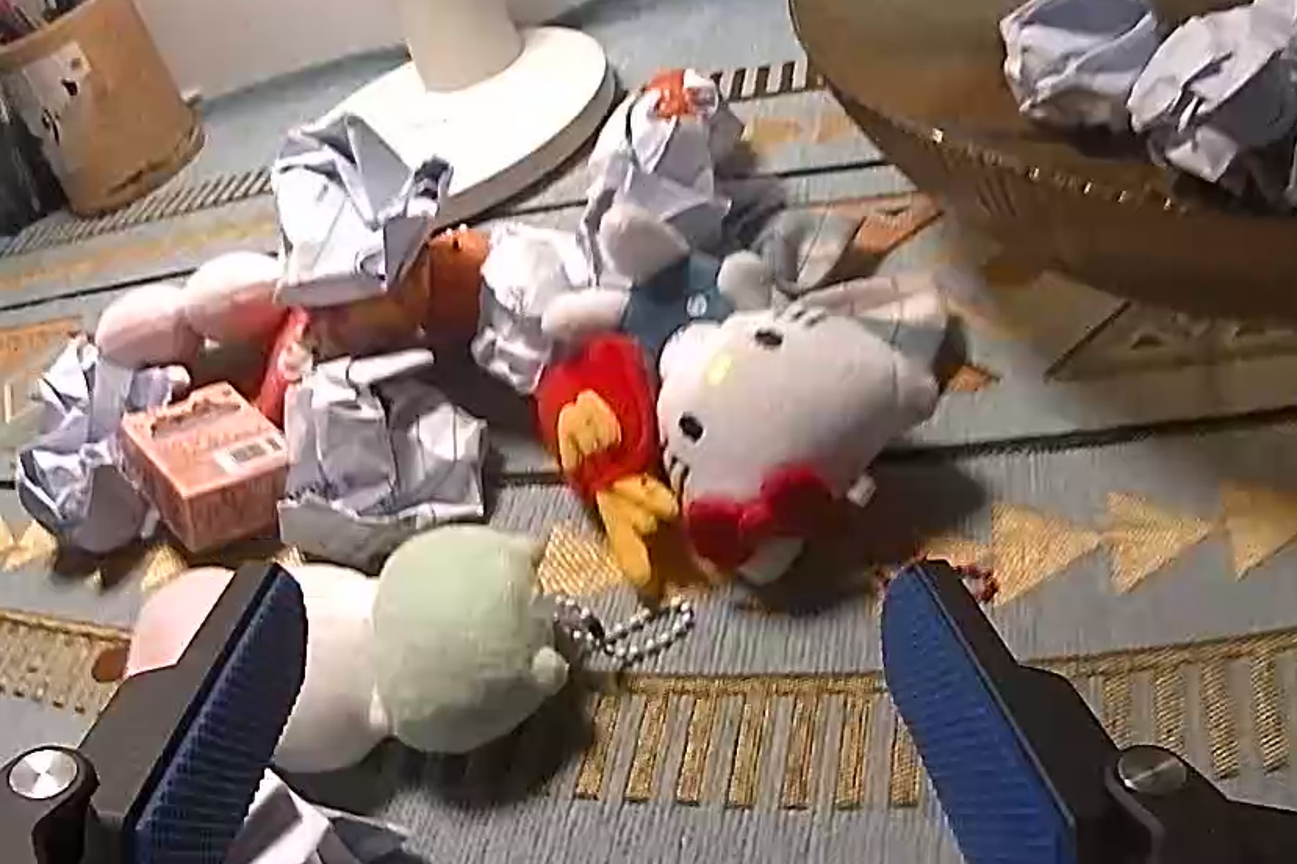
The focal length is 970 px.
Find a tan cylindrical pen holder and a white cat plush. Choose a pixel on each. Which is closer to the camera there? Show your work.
Tan cylindrical pen holder: pixel (93, 86), depth: about 48.3 cm
White cat plush: pixel (779, 412), depth: about 19.3 cm
Comparison: 19.3 < 48.3
Closer to the camera: white cat plush
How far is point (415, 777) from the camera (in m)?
0.202
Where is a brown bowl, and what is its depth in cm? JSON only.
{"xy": [901, 2], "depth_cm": 29.6}
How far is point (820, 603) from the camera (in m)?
0.206
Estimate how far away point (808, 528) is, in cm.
19.8
